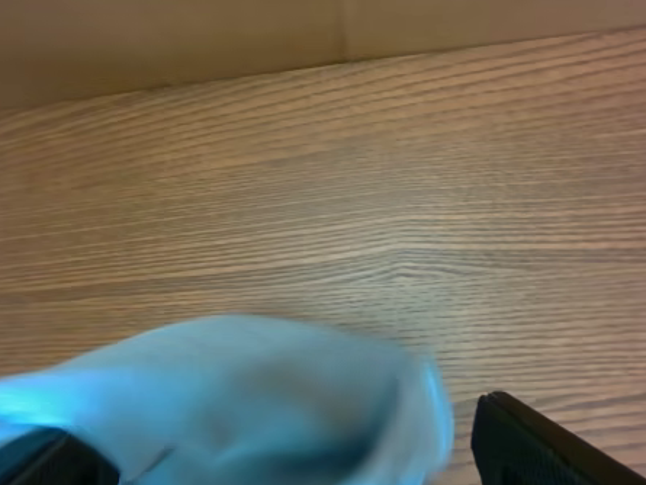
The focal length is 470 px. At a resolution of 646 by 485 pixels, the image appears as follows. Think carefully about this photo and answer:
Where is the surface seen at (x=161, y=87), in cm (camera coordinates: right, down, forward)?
(-13.4, -12.9, 38.4)

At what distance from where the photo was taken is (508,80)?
0.355 meters

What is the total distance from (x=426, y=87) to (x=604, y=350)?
218 millimetres

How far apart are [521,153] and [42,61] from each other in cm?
35.4

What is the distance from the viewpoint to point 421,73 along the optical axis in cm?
36.4

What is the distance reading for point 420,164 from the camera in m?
0.346

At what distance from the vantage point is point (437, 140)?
0.350 metres

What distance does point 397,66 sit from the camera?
36.7 centimetres

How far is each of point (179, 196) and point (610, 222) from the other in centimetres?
30.7

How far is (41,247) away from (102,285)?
0.064 metres

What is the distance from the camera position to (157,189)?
14.32 inches

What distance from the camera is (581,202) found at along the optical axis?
1.077 feet

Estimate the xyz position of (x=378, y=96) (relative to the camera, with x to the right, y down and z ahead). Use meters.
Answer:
(0.042, -0.112, 0.363)

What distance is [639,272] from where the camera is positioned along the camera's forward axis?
0.314m

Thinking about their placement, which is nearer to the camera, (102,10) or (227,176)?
(102,10)

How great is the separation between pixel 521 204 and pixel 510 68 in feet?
0.347

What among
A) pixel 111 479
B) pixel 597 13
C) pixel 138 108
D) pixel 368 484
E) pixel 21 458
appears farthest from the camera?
pixel 138 108

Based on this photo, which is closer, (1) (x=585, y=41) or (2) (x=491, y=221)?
(2) (x=491, y=221)

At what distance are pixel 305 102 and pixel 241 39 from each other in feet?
0.219

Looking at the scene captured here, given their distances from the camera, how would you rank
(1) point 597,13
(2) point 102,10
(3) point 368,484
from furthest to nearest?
1. (1) point 597,13
2. (2) point 102,10
3. (3) point 368,484

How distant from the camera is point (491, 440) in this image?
0.294 ft

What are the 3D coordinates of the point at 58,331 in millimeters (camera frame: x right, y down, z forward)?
(-199, 67, 343)

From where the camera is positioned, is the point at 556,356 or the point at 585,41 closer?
the point at 556,356
